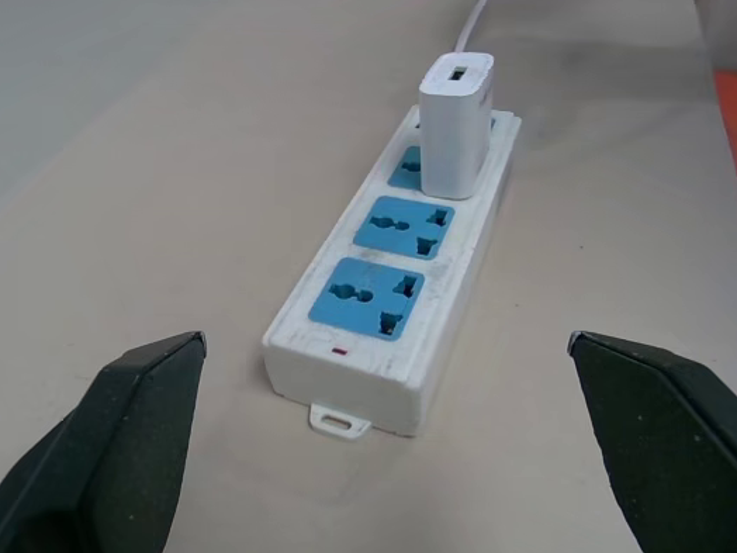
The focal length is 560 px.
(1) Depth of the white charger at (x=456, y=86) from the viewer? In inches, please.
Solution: 8.0
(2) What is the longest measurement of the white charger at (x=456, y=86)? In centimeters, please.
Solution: 5.7
